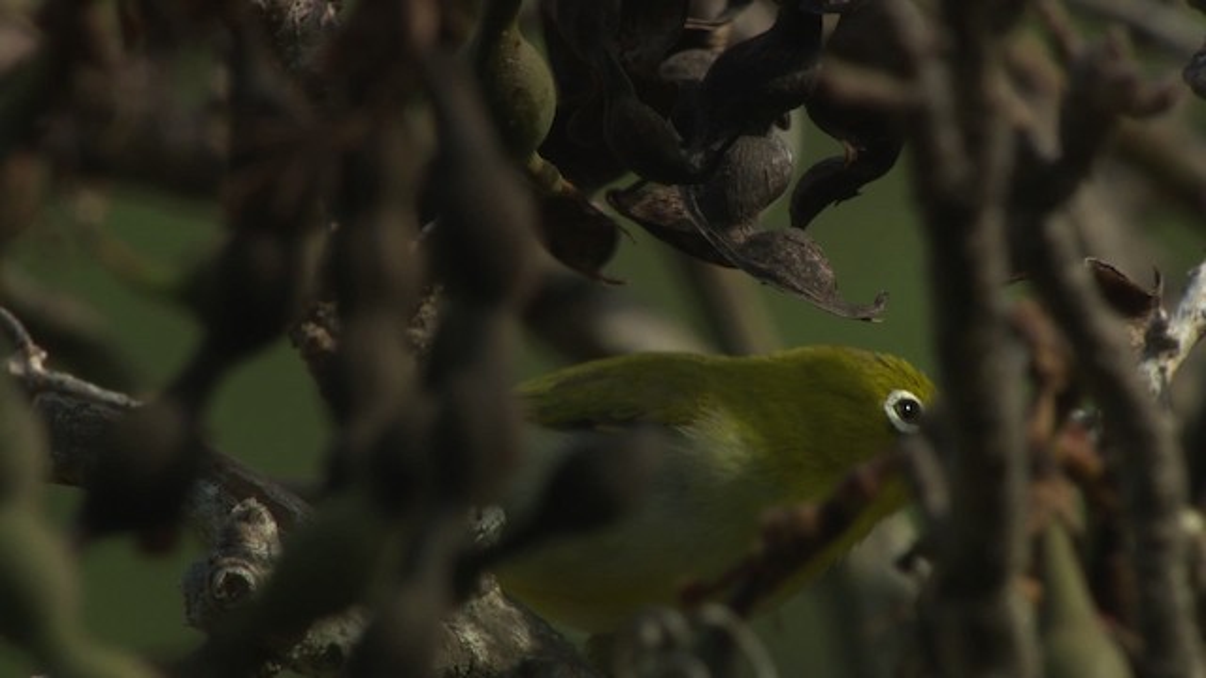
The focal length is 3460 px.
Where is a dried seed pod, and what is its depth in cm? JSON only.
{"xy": [671, 219], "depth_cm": 60.4}
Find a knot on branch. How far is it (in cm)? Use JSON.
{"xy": [232, 564], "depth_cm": 57.8}
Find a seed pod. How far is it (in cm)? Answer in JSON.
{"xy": [745, 179], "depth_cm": 57.7}
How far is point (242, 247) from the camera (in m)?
0.40
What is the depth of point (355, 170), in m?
0.39
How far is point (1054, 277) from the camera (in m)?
0.40
